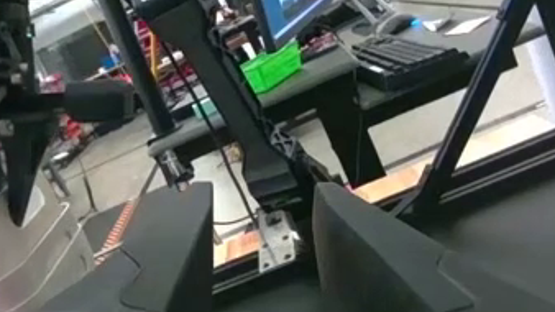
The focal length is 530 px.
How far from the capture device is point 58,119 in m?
0.352

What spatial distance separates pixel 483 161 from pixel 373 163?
1.406 ft

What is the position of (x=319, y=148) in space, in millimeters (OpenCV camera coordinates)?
(83, -17, 1119)

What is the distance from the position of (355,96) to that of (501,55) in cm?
43.1

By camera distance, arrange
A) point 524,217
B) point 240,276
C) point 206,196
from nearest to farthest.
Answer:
point 206,196 → point 524,217 → point 240,276

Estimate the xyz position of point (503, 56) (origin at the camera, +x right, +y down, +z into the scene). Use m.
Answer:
(0.254, -0.114, 0.628)

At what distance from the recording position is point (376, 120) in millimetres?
1049

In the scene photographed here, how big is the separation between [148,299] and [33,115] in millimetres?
320

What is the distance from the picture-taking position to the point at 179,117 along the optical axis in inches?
46.18

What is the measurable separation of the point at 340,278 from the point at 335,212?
0.011 meters

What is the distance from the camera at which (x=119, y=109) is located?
0.346 metres

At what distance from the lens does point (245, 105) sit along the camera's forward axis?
603 millimetres

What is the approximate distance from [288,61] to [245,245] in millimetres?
473

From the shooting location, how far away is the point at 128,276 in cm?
6.7

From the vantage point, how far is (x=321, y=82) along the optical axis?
103.0 centimetres

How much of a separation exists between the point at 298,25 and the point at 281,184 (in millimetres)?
507

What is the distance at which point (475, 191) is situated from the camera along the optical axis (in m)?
0.665

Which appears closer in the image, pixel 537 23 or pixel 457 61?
pixel 537 23

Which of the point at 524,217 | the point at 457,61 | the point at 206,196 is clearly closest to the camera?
the point at 206,196

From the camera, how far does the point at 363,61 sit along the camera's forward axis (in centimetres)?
117.5

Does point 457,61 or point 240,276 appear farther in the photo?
point 457,61

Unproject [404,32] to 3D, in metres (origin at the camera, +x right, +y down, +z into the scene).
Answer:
(0.314, -0.312, 1.351)

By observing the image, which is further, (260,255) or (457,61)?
(457,61)
